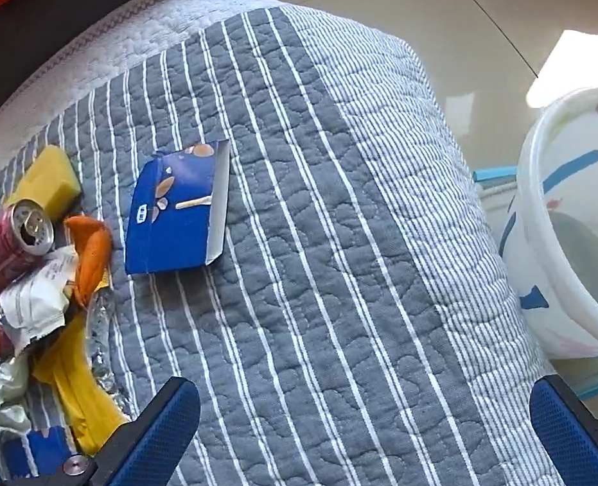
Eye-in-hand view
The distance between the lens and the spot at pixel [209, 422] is 8.7 in.
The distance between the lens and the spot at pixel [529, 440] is 6.7 in.
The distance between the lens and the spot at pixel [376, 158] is 9.7 in.
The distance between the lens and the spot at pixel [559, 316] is 7.6 in.
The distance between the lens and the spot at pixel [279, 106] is 11.1 in.
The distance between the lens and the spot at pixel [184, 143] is 11.7 in.
